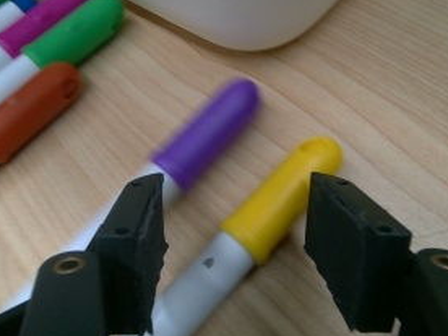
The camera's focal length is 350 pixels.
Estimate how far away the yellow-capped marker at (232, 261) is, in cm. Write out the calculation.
True span ≈ 1.5 cm
Edge pixels: (212, 242), (246, 275)
Span in pixels = √((246 - 212)² + (275 - 242)²) = 47 px
Distance from the camera = focal length · true span / span in pixels = 350 · 1.5 / 47 = 11.2 cm
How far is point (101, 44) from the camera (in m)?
0.161
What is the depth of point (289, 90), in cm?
14.1
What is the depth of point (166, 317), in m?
0.104
